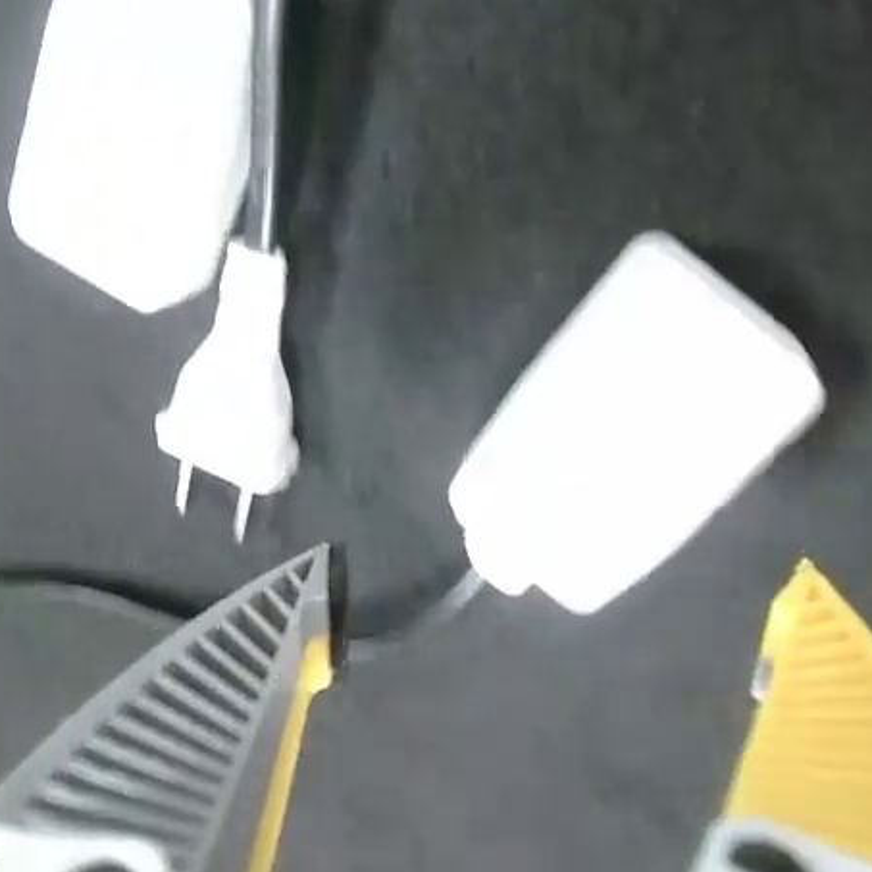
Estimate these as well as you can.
From the image, the width of the white socket block is estimated at 3.4 centimeters.
Judging by eye, the two-prong plug is 15.3 centimeters from the camera.
From the lens, the white socket block is about 12.4 centimeters away.
The 3D distance between the two-prong plug near (233, 395) and the white socket block near (636, 455) comes to 6.9 centimeters.
The actual length of the white socket block is close to 6.0 centimeters.
